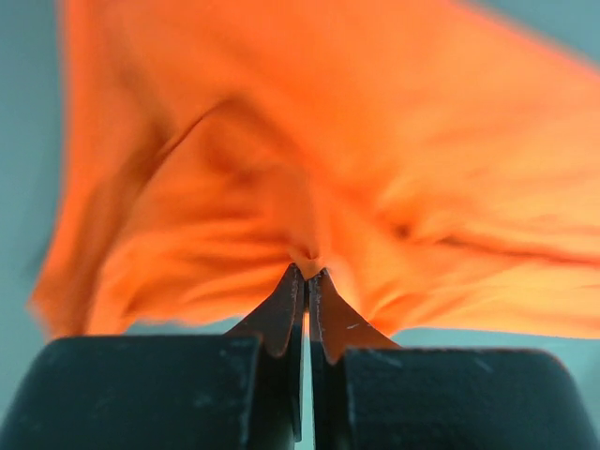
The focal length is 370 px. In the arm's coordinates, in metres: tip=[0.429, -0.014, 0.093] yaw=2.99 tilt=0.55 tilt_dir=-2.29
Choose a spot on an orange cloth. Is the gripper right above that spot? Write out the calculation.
Orange cloth: pixel (405, 145)
Where the gripper would land: (272, 216)
Error right in the image ~ 0.081 m
Error up in the image ~ 0.034 m
Image right, in the arm's axes = (cos(yaw), sin(yaw)) = (cos(2.99), sin(2.99)) = (-0.989, 0.151)
Image up, in the arm's axes = (-sin(yaw), cos(yaw)) = (-0.151, -0.989)
Move = error right * image right + error up * image up = 0.081 * (-0.989, 0.151) + 0.034 * (-0.151, -0.989) = (-0.085, -0.021) m
Goal = tip + move = (0.429, -0.014) + (-0.085, -0.021) = (0.344, -0.035) m
Distance to move = sqrt((-0.085)**2 + (-0.021)**2) = 0.088 m
Lined up (within 0.02 m)? 0.088 >= 0.02, so no
